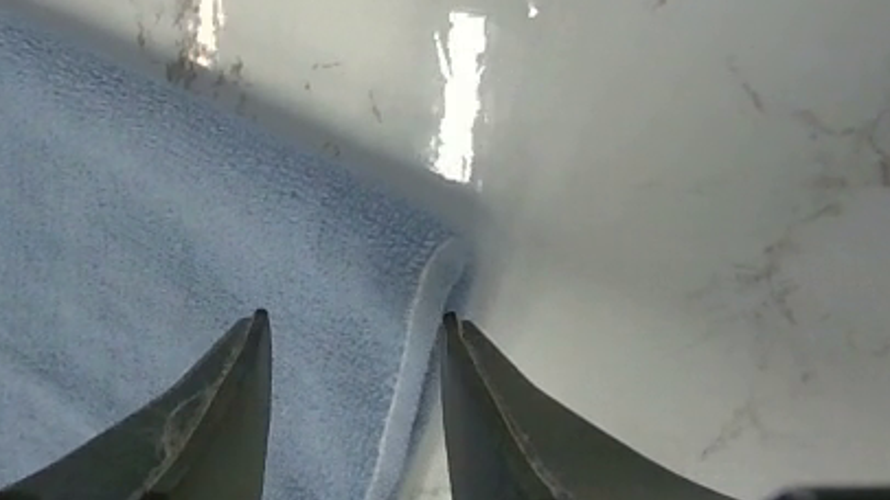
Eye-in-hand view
(1) Depth of the towel at (9, 229) from the viewer in metres? Reply in plain English.
Solution: The distance between the camera and the towel at (9, 229) comes out to 0.230 meters.
(2) If I wanted my jaws lined up with the towel at (9, 229), how far would I slide sideways in metres? Reply in plain English.
Solution: For the fingers to line up with the towel at (9, 229), the hand should shift 0.093 meters left.
